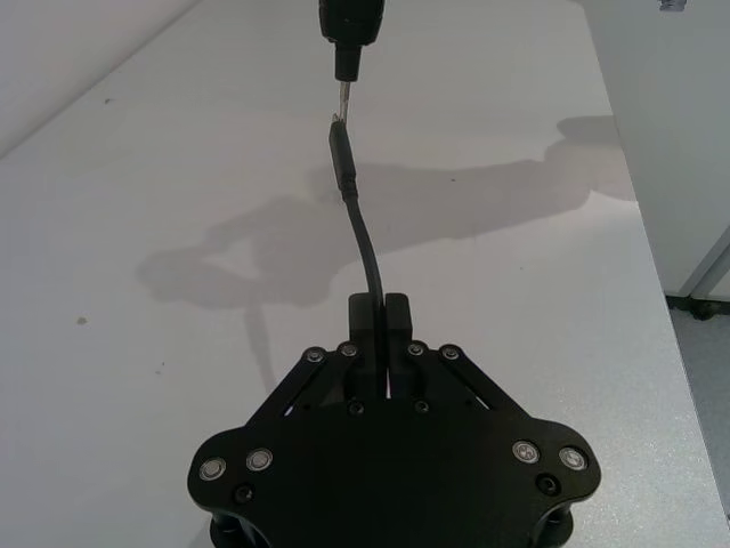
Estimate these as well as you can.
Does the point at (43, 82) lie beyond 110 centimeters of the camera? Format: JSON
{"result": false}

